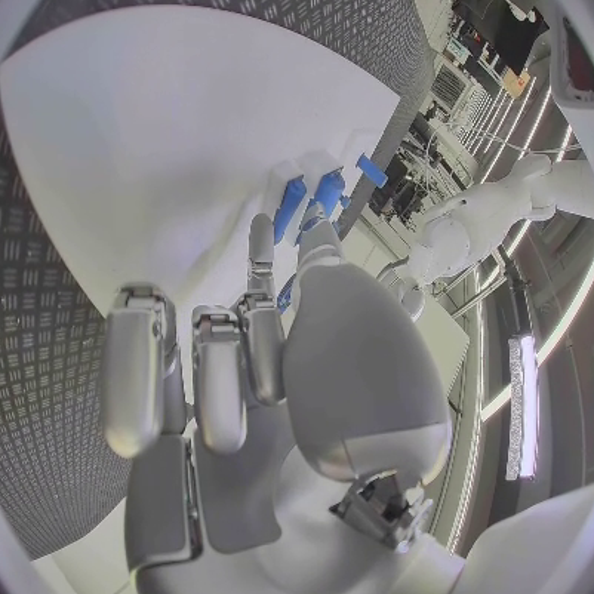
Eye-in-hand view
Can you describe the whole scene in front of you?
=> My grey and silver robotic hand is reaching over a white tabletop towards some small blue objects near its edge. A patterned grey surface lies beyond the table, and a white robotic arm is visible on the right. The background looks like an indoor workspace with equipment and long strips of bright lights.
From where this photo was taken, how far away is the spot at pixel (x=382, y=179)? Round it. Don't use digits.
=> Twenty-two centimetres
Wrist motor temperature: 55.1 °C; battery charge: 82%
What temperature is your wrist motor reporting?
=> 55.1 °C
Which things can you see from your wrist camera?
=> I can see a robotic hand, a white tabletop, several blue objects, a white robotic arm, bright strip lights and some equipment in the background.
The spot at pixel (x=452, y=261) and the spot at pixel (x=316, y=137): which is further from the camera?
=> The spot at pixel (x=452, y=261)
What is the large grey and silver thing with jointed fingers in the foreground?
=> It is a robotic hand, which is my own.
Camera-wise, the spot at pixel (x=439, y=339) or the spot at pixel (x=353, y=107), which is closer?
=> The spot at pixel (x=353, y=107)
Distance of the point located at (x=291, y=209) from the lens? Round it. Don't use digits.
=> Twelve centimetres
